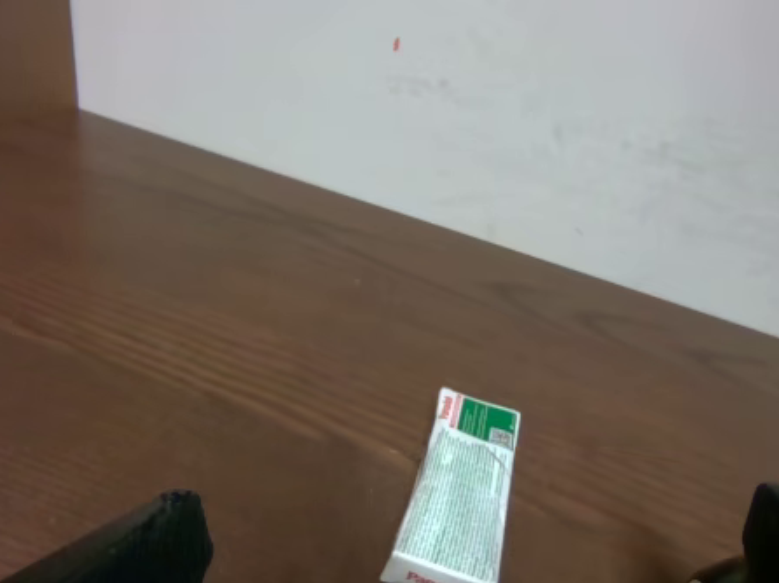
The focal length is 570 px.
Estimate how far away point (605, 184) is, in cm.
56.5
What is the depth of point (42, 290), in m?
0.37
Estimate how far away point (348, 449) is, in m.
0.33
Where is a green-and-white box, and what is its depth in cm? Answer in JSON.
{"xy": [446, 559], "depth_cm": 25.2}
